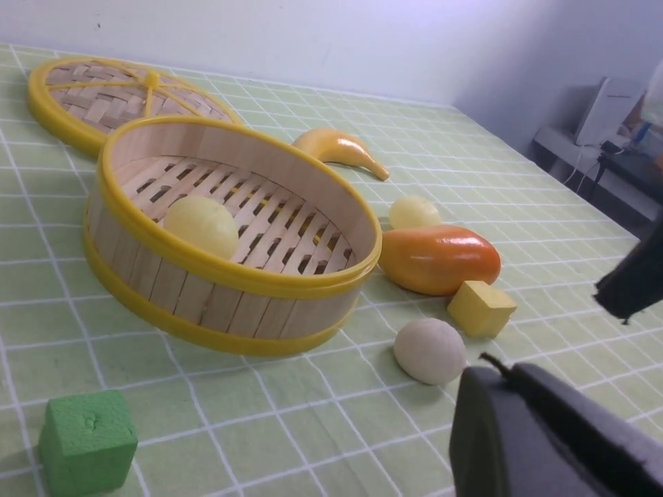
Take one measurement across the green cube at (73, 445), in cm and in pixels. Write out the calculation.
True size: about 4.9 cm
Edge pixels: (39, 451), (136, 436)
Apparent size = sqrt((136 - 39)^2 + (451 - 436)^2) = 98 px
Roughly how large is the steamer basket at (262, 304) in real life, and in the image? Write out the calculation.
True size: about 19.2 cm
Edge pixels: (92, 189), (360, 286)
Apparent size = sqrt((360 - 92)^2 + (286 - 189)^2) = 285 px
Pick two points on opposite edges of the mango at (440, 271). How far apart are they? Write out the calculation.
True size: about 6.0 cm
Edge pixels: (435, 226), (443, 296)
Apparent size = sqrt((443 - 435)^2 + (296 - 226)^2) = 70 px
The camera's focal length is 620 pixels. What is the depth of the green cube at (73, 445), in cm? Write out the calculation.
Depth = focal length * true size / apparent size = 620 * 4.9 / 98 = 31.0 cm
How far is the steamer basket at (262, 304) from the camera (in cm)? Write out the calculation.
Depth = focal length * true size / apparent size = 620 * 19.2 / 285 = 41.8 cm
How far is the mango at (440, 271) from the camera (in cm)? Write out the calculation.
Depth = focal length * true size / apparent size = 620 * 6.0 / 70 = 53.1 cm
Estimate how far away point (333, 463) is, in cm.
36.6
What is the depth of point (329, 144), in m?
0.691
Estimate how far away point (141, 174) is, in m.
0.487
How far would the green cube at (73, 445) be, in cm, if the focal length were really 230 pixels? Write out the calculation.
Depth = focal length * true size / apparent size = 230 * 4.9 / 98 = 11.5 cm
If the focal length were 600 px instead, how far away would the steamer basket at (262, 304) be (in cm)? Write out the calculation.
Depth = focal length * true size / apparent size = 600 * 19.2 / 285 = 40.4 cm
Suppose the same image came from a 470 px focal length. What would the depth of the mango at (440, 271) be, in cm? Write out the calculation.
Depth = focal length * true size / apparent size = 470 * 6.0 / 70 = 40.3 cm
